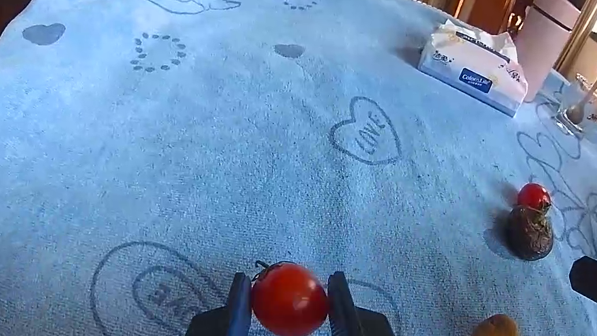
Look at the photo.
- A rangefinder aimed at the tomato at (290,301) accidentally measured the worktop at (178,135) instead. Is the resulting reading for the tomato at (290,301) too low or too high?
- too high
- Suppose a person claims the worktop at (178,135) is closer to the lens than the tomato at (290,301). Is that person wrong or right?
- wrong
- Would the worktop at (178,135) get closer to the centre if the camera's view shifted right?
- no
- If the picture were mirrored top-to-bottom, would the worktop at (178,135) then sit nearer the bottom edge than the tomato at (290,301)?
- yes
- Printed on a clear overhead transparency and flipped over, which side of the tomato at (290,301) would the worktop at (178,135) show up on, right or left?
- right
